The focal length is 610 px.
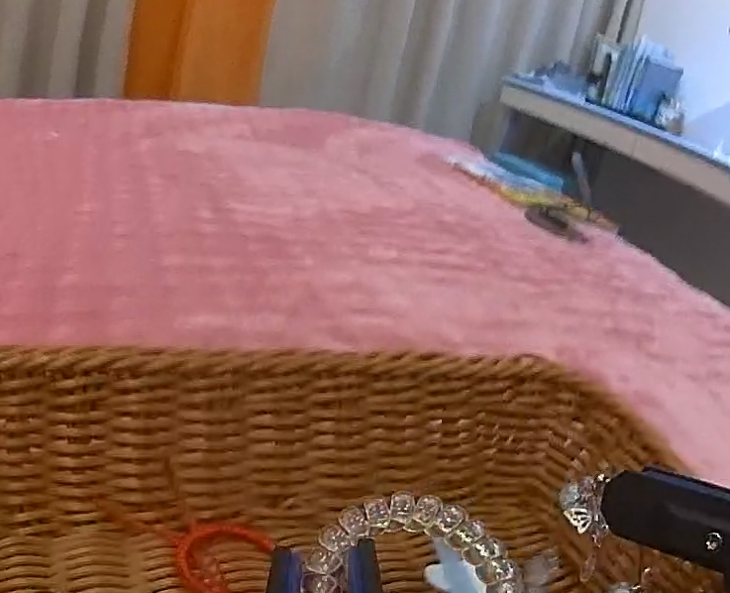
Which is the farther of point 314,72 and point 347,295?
point 314,72

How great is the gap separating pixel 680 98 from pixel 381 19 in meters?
1.09

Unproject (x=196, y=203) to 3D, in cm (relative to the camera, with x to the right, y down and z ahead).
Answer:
(-15.4, -9.0, 55.2)

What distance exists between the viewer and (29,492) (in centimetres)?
17.6

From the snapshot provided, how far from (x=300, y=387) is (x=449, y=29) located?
6.532ft

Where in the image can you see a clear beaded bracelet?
(427, 517)

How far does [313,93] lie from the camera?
1918mm

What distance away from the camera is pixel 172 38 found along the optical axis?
5.446 feet

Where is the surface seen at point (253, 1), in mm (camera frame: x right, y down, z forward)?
(-320, -919, 1699)

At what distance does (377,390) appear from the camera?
0.22 m

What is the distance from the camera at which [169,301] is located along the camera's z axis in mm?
359

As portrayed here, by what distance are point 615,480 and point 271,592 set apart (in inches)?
4.07

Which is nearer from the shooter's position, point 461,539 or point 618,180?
point 461,539

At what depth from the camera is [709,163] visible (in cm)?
128.3

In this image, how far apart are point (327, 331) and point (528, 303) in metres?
0.21

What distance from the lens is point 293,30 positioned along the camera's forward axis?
5.923 ft

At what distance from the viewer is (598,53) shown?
2.09 metres

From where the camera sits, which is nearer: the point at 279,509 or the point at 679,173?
the point at 279,509
